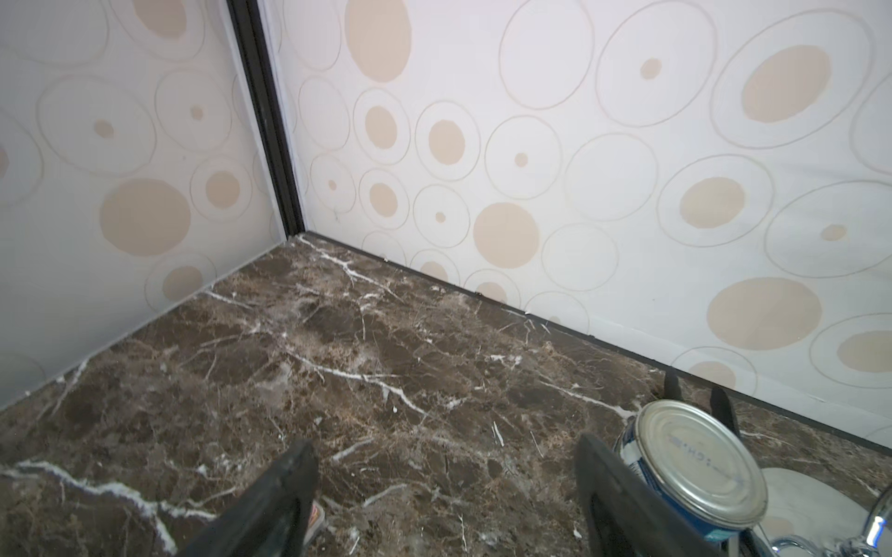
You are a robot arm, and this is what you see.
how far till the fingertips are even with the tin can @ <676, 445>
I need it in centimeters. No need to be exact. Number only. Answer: 10
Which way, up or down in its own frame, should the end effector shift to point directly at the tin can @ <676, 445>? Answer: down
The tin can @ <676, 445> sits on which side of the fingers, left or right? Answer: right
